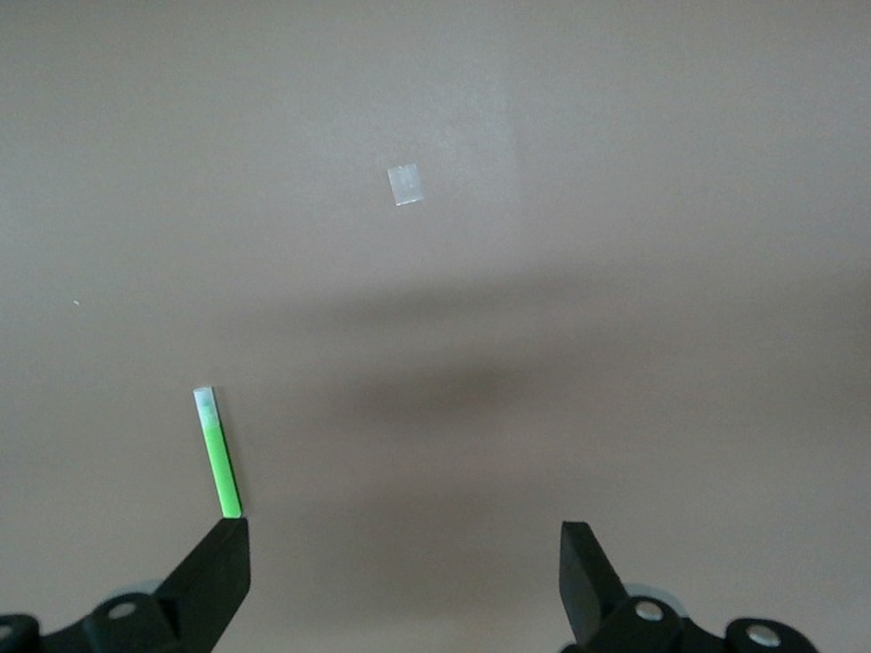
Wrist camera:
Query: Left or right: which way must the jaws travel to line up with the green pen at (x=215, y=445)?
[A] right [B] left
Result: B
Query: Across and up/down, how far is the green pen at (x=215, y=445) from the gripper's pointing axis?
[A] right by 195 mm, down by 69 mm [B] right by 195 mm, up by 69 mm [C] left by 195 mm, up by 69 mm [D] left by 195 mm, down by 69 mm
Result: D
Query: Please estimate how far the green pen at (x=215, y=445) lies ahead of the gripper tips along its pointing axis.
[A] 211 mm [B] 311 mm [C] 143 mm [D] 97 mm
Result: B
